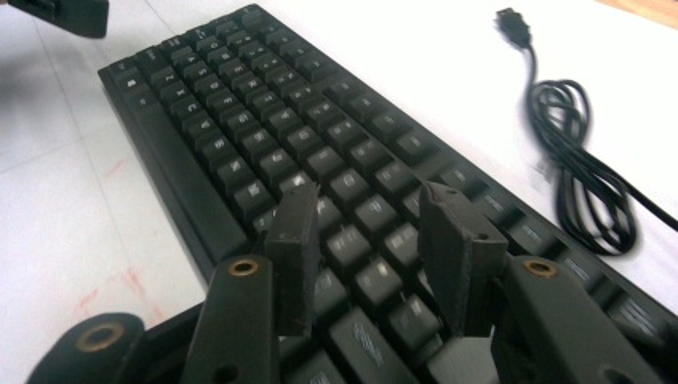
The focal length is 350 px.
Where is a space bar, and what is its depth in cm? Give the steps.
Position in the image: (218, 228)
Opposite edges: (174, 193), (204, 176)
Size in the image = √((204 − 174)² + (193 − 176)²) = 34 px
Physical size ≈ 1.6 cm
Depth = focal length × physical size / size in the image = 350 × 1.6 / 34 = 16.5 cm
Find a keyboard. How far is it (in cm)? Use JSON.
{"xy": [253, 120], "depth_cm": 18.9}
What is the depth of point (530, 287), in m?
0.064
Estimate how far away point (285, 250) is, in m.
0.073
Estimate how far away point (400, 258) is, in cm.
13.5
